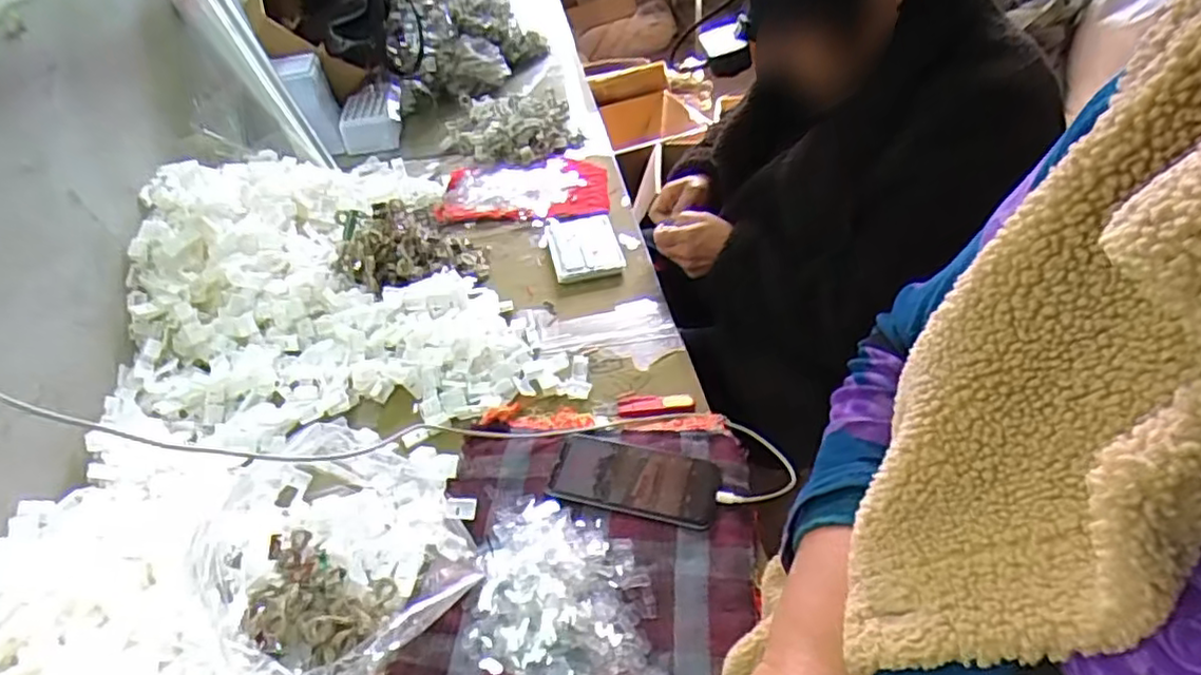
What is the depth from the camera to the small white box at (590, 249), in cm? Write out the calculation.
Edge pixels: (549, 253), (618, 240)
Actual size across the line of sight ≈ 10.2 cm
Apparent size = sqrt((618 - 549)^2 + (253 - 240)^2) = 70 px
Focal length ≈ 690 px
Distance from the camera = focal length * actual size / apparent size = 690 * 10.2 / 70 = 100.5 cm
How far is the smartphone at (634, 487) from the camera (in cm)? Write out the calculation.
Edge pixels: (554, 466), (717, 504)
Actual size across the line of sight ≈ 16.2 cm
Apparent size = sqrt((717 - 554)^2 + (504 - 466)^2) = 167 px
Distance from the camera = focal length * actual size / apparent size = 690 * 16.2 / 167 = 66.9 cm
